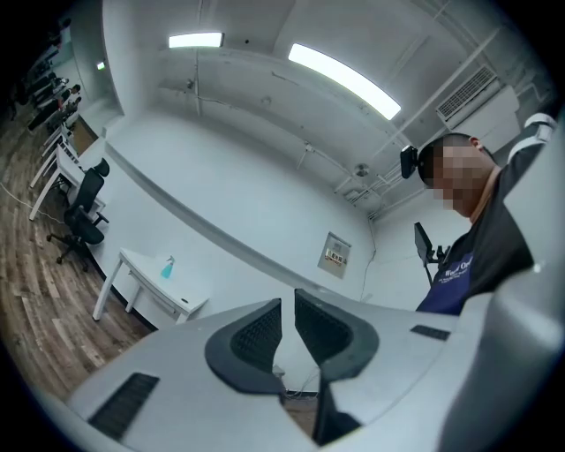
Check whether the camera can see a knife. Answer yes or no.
No
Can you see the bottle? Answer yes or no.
Yes
